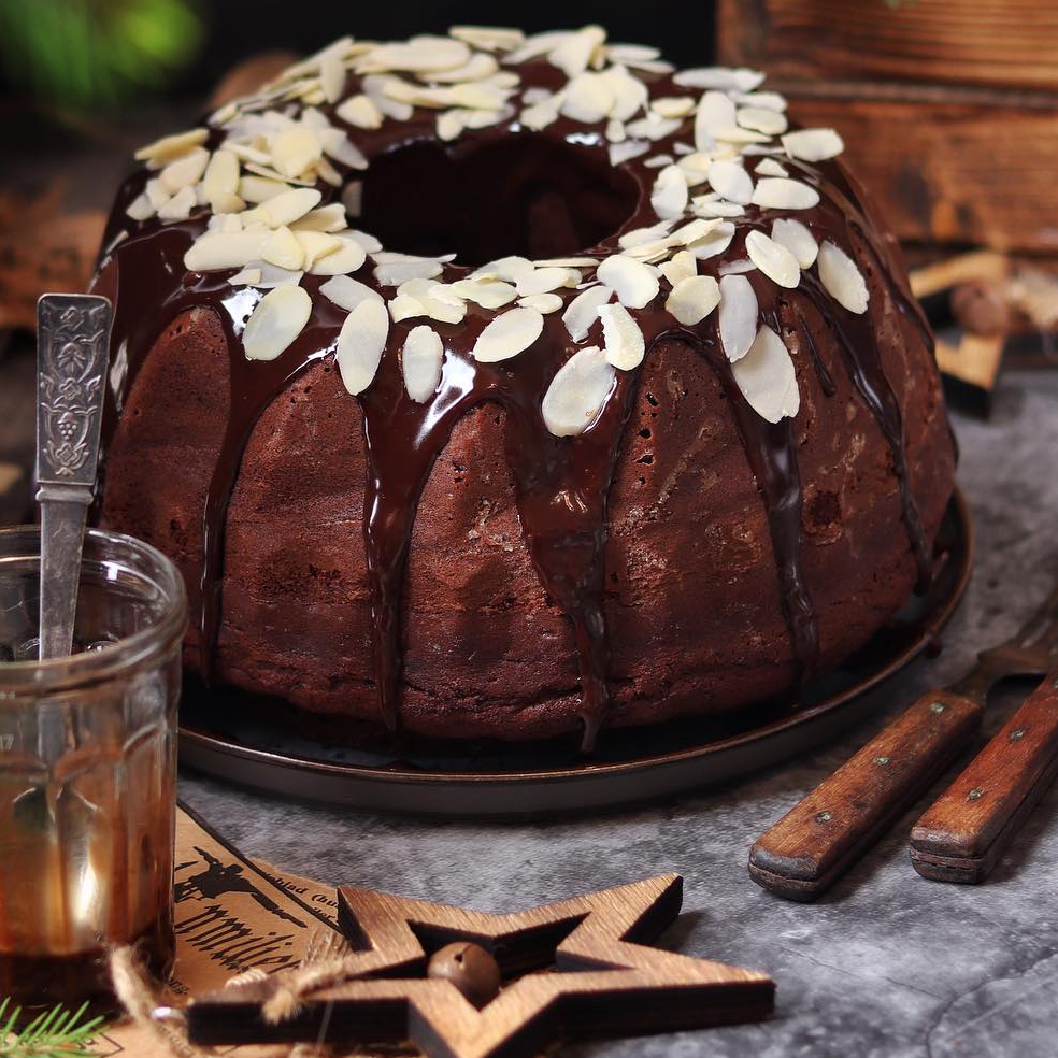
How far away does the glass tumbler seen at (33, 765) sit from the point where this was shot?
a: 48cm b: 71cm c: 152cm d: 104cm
b: 71cm
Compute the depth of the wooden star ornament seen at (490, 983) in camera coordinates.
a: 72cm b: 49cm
a: 72cm
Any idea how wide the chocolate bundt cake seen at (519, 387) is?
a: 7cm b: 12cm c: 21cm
c: 21cm
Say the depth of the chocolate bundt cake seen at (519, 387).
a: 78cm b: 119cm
a: 78cm
